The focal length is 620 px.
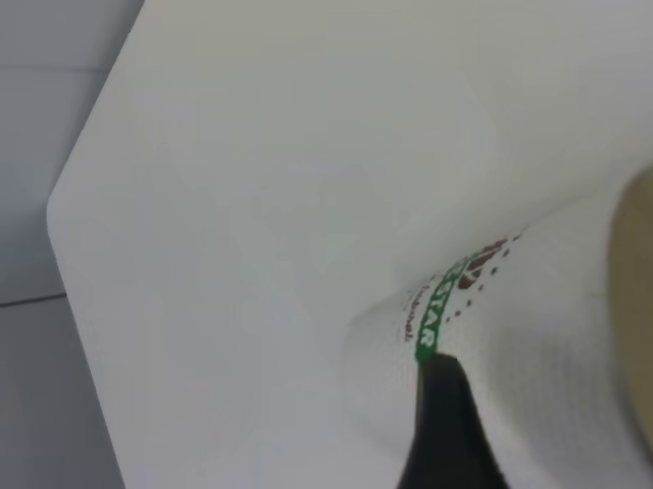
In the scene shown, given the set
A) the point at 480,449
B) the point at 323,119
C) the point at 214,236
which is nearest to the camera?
the point at 480,449

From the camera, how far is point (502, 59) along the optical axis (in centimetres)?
22.8

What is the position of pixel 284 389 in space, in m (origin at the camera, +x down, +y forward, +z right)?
(0.077, 0.349, -0.027)

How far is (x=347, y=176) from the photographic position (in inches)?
11.51

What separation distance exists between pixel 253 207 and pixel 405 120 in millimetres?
119

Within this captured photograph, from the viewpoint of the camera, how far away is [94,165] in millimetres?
497

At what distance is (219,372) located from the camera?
39.7cm

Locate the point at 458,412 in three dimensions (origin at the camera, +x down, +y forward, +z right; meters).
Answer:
(0.026, 0.102, 0.020)

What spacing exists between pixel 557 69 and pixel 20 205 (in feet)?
1.68

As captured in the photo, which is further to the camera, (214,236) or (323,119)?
(214,236)

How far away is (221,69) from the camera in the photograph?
354 mm

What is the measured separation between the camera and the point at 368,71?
10.82 inches

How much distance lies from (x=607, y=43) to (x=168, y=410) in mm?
373

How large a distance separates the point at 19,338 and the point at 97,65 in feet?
1.40

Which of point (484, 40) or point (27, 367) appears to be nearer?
point (484, 40)

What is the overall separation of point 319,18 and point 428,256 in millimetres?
123

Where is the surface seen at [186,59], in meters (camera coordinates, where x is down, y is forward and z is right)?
(-0.116, 0.380, -0.089)

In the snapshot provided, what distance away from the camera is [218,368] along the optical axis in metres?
0.40

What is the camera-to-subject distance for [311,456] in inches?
13.32

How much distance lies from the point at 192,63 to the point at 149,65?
53 mm

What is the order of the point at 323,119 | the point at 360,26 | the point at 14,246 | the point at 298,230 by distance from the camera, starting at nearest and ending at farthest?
the point at 360,26
the point at 323,119
the point at 298,230
the point at 14,246

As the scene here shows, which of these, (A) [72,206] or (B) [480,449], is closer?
(B) [480,449]

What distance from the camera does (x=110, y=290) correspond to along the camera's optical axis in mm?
506
